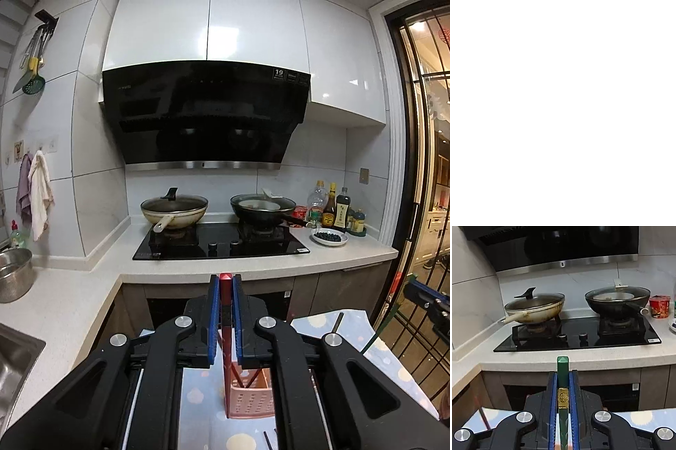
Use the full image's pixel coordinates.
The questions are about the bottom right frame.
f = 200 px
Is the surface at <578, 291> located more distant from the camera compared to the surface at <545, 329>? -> Yep.
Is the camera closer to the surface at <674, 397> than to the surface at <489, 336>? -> Yep.
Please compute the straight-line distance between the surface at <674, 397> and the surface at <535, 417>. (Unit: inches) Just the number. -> 33.4
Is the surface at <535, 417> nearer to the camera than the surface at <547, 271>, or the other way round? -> surface at <535, 417>
